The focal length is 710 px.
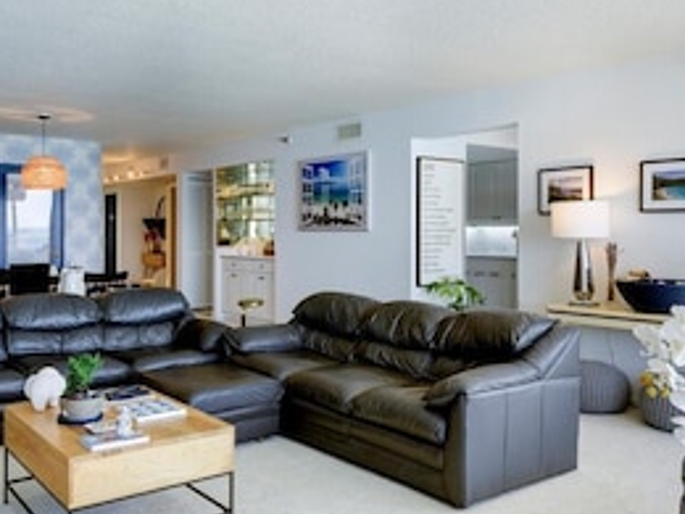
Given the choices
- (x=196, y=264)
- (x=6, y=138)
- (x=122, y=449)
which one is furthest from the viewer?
(x=196, y=264)

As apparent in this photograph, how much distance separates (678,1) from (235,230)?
6.75 m

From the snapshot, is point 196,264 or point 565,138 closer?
point 565,138

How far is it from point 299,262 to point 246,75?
2.94 meters

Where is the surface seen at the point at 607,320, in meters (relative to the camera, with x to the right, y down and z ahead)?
(1.72, 0.42, 4.74)

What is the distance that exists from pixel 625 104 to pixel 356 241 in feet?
9.65

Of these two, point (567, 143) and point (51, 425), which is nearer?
point (51, 425)

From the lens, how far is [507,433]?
11.3 ft

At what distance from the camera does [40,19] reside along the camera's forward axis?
3.99m

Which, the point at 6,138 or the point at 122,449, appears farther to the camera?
the point at 6,138

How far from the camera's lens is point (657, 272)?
5.04 m

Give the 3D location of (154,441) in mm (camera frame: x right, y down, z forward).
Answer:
(-775, 752, 2828)

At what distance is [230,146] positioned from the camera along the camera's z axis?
358 inches

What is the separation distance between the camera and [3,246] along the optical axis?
8.63 m

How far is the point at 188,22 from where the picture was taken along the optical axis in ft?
13.4

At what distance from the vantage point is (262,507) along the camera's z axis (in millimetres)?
3228

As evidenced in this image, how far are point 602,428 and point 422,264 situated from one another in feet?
8.37

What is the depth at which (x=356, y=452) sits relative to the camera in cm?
381

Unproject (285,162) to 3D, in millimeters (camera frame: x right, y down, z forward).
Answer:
(-677, -1082, 8128)

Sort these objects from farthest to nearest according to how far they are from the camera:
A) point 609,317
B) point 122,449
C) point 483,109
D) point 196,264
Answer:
point 196,264 → point 483,109 → point 609,317 → point 122,449

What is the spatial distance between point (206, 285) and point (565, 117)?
6.37m

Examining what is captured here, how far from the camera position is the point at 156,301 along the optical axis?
17.5 feet

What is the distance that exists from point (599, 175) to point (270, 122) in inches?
142
